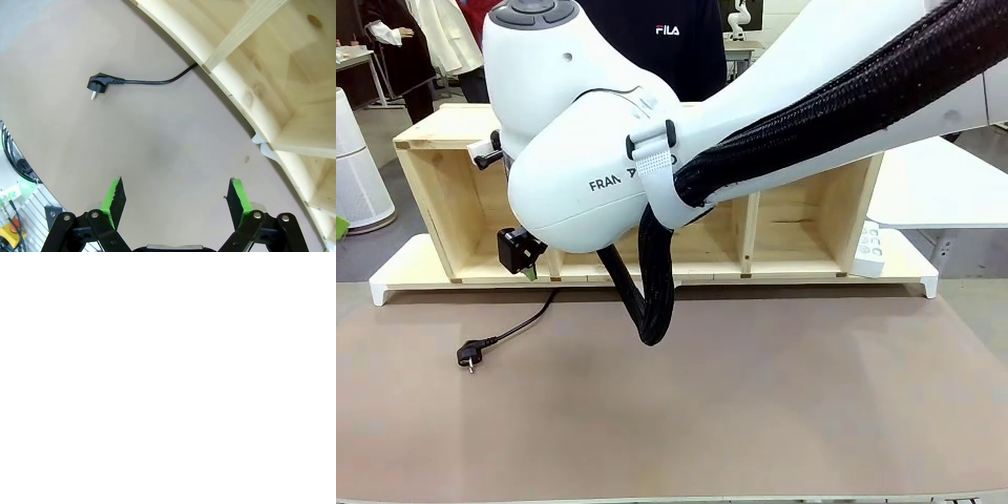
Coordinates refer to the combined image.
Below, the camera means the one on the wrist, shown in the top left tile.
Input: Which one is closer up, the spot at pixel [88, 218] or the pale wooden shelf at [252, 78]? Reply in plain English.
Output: Closer: the spot at pixel [88, 218]
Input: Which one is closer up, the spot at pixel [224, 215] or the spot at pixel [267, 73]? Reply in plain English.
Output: Closer: the spot at pixel [267, 73]
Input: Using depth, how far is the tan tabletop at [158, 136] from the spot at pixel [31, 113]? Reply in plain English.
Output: Roughly 28.7 cm.
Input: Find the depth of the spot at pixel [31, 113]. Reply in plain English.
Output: 34.0 cm from the camera.
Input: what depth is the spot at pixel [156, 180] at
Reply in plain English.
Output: Its depth is about 36.5 cm.
